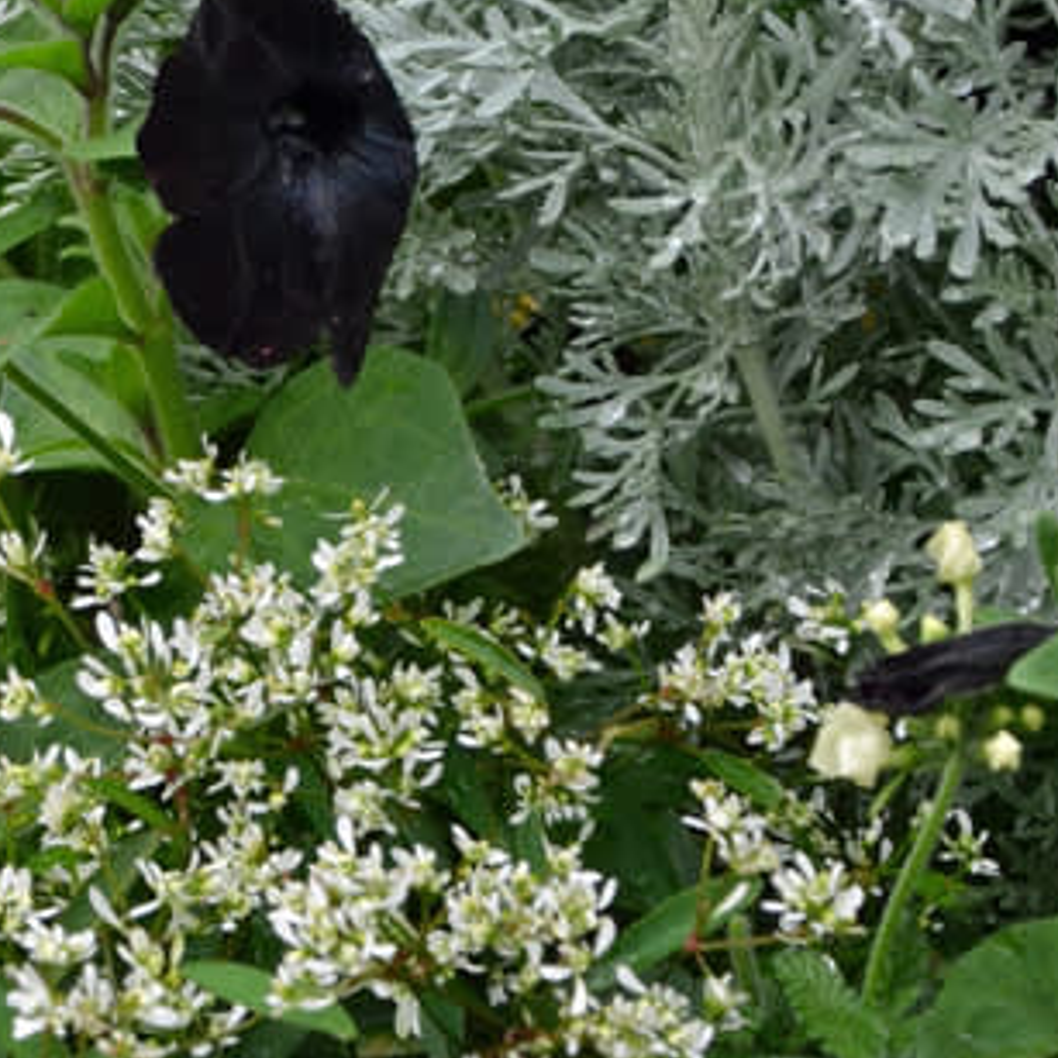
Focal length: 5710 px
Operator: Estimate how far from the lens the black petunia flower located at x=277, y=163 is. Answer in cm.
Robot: 95.7 centimetres
